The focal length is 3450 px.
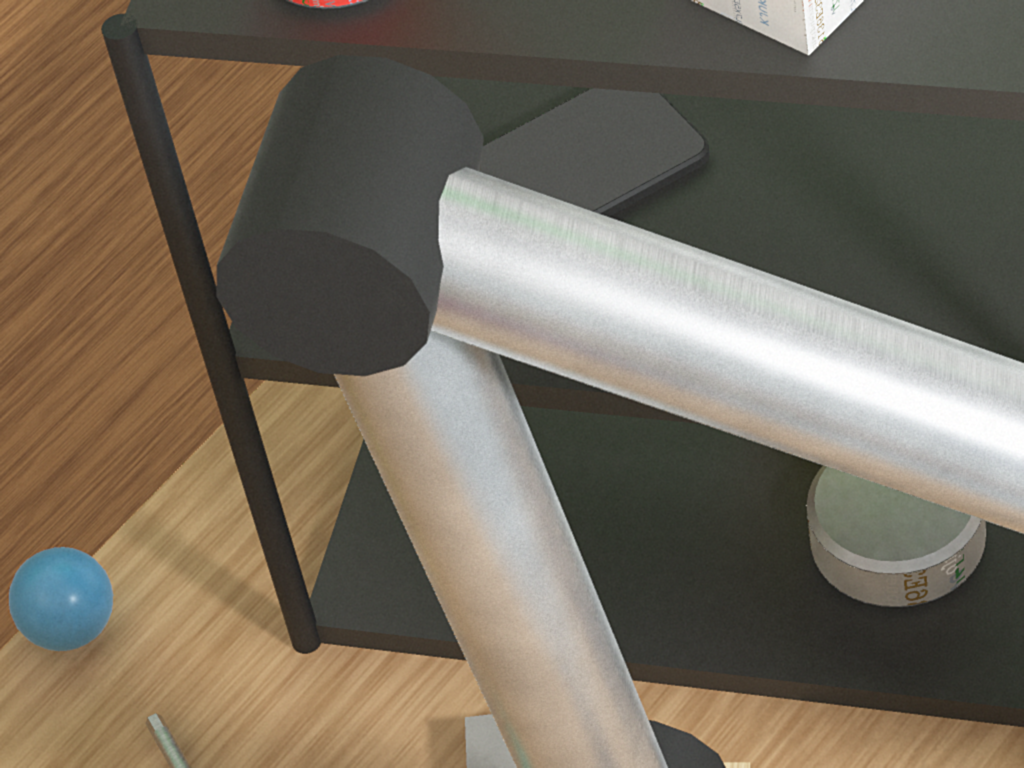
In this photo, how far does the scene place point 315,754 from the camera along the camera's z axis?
5.474 feet

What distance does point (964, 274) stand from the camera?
1.519 meters

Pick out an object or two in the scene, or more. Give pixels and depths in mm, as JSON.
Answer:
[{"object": "ball", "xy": [61, 599], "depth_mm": 1693}]

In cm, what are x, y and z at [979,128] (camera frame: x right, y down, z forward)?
(21.3, -11.7, 157.5)

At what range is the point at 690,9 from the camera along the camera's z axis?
135.5 cm

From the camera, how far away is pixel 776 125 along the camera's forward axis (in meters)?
1.593

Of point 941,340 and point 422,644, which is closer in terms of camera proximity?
point 941,340

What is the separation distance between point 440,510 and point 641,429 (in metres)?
0.536

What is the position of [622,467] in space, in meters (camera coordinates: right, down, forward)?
(0.056, 0.042, 1.738)

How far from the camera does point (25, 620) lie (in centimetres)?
170.0

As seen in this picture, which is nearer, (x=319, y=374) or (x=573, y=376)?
(x=573, y=376)

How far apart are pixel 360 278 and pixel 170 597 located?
2.148 feet

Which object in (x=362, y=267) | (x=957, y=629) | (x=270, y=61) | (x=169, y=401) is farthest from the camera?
(x=169, y=401)

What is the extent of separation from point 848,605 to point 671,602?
8.6 centimetres

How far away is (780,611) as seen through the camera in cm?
166.7

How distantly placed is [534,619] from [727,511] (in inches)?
17.68

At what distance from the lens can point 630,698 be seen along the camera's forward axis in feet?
4.410

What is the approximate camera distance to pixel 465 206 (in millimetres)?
1136
